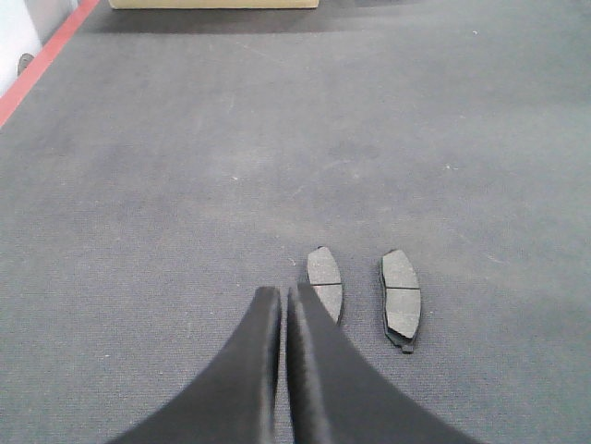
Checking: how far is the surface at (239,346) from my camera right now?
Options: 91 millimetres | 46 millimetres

91 millimetres

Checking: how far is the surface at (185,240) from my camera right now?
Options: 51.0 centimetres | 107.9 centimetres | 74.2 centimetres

51.0 centimetres

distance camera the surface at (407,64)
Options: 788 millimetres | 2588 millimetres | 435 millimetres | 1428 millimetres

788 millimetres

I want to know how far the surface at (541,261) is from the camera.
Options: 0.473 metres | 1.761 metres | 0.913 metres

0.473 metres

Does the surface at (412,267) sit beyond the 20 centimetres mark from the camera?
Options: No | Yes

Yes

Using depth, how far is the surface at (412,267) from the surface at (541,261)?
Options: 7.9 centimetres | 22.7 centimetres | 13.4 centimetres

13.4 centimetres

